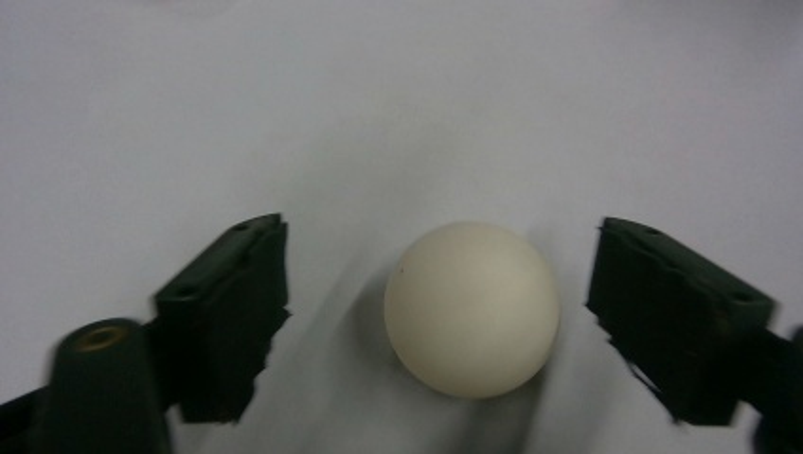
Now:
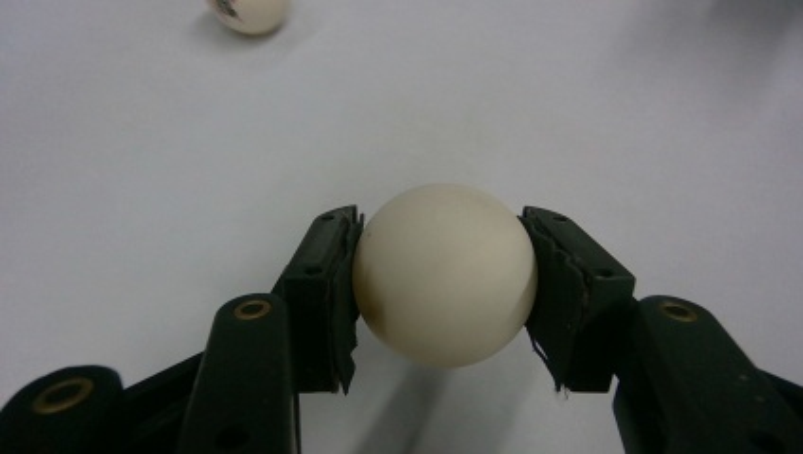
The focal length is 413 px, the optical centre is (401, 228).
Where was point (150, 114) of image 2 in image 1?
[54, 73]
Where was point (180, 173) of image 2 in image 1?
[90, 145]
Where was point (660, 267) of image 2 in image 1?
hidden
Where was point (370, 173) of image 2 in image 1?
[324, 142]
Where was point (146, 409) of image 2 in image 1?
on the gripper
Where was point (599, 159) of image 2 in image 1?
[601, 123]
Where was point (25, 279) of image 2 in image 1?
out of view
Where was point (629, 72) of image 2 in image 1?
[636, 20]
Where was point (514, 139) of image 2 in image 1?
[499, 99]
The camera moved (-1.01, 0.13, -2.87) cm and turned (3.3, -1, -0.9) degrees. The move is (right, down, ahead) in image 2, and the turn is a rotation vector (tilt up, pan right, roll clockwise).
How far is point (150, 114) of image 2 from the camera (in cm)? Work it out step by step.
Match in image 1: (54, 73)
Lens distortion: small
Corrected for the turn = (54, 73) rotated by (-3.3, 1, 0.9) degrees = (75, 96)
Shift in x = 75 - 150 = -75 px
Pixels from centre = 75 - 401 = -326 px
Depth = (focal length · move right - pixels from centre · move ahead) / shift = (413 · (-1.01) - (-326) · (-2.87)) / (-75) = (-417.13 - 935.62) / (-75) = -1352.75 / (-75) = 18.0 cm
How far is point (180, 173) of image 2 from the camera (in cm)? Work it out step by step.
Match in image 1: (90, 145)
Lens distortion: small
Corrected for the turn = (90, 145) rotated by (-3.3, 1, 0.9) degrees = (105, 166)
Shift in x = 105 - 180 = -75 px
Pixels from centre = 105 - 401 = -296 px
Depth = (focal length · move right - pixels from centre · move ahead) / shift = (413 · (-1.01) - (-296) · (-2.87)) / (-75) = (-417.13 - 849.52) / (-75) = -1266.65 / (-75) = 16.9 cm
